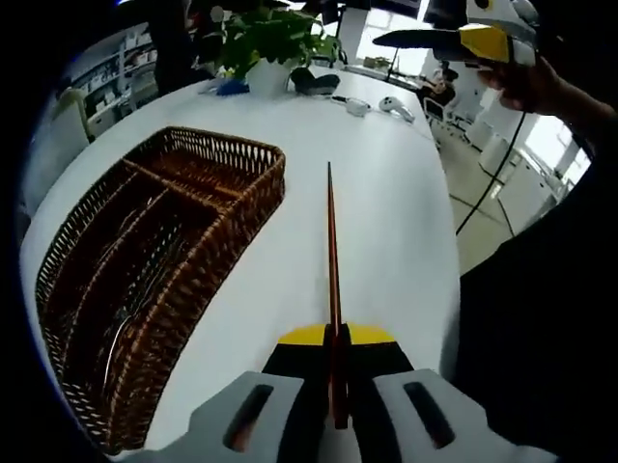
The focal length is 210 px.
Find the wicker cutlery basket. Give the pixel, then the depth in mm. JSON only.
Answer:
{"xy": [164, 251], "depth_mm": 151}

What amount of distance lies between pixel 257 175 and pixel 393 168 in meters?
0.218

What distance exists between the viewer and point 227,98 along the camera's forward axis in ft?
1.497

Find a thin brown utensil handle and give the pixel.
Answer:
(330, 251)

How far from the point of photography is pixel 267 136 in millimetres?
315

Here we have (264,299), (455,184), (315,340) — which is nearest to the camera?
(315,340)

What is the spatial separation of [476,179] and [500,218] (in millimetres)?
646

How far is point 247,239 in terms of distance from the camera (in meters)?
0.174

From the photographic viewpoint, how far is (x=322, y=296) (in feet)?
0.551

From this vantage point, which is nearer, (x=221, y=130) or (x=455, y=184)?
(x=221, y=130)

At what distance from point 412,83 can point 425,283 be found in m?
3.062

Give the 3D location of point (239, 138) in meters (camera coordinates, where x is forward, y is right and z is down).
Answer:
(0.198, -0.102, -0.114)

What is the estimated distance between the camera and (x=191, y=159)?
23.4 cm

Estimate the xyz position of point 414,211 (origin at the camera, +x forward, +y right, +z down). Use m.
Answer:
(0.257, 0.115, -0.035)

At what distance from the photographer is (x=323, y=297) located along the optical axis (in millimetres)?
168

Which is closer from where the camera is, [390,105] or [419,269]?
[419,269]

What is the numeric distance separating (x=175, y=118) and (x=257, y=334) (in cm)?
57.8

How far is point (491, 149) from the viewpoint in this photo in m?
2.125

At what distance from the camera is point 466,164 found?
2.281 meters

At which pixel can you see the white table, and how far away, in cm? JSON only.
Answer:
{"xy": [386, 212], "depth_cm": 24.4}
